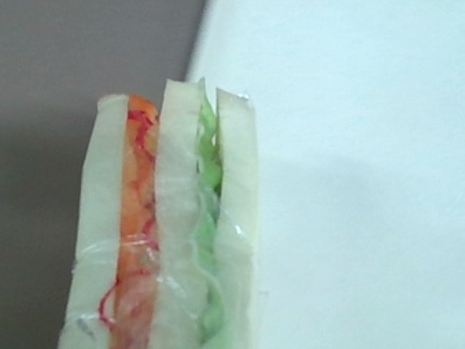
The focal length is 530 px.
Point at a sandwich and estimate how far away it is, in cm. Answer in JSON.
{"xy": [161, 316], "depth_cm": 10.3}
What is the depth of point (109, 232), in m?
0.112
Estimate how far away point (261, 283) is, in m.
0.298
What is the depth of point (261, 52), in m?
0.281
